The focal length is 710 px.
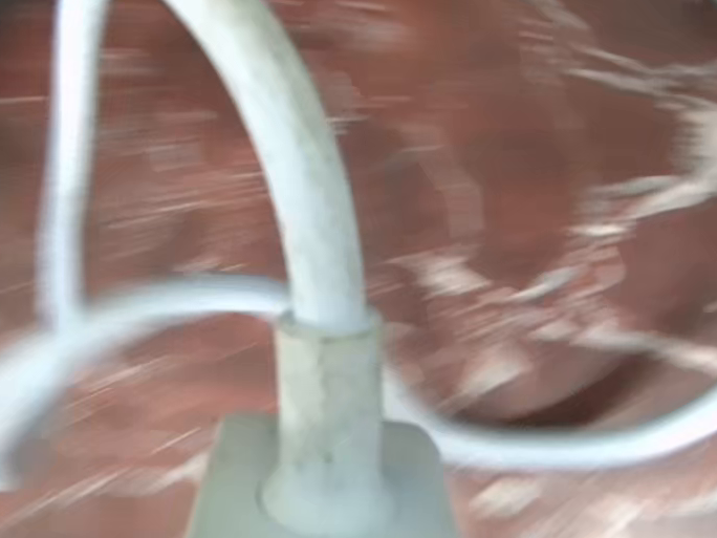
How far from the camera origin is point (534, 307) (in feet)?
0.60

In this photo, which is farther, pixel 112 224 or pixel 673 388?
pixel 112 224

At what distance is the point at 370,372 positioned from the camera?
0.07 meters

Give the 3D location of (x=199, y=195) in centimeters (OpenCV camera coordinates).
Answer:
(-4.9, -2.1, 21.0)

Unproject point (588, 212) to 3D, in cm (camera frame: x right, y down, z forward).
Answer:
(5.5, -1.3, 17.5)

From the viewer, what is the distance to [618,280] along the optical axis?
0.17 m

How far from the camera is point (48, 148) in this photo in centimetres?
22.7

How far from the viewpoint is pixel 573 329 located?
7.11 inches

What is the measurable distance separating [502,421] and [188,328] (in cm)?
9.7

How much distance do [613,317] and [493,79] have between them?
0.06 m

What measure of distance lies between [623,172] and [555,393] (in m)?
0.05

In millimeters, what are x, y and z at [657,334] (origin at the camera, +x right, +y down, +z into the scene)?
(71, 14, 174)

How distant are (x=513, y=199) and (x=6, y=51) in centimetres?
17.1

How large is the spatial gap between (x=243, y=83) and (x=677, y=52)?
5.26 inches

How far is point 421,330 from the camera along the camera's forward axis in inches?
7.62

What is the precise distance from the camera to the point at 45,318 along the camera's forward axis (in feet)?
0.78

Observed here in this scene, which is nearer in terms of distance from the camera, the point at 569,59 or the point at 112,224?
the point at 569,59

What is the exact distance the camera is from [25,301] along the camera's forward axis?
23.8 centimetres

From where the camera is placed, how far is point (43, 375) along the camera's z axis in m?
0.24

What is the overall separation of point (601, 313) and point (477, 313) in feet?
0.10
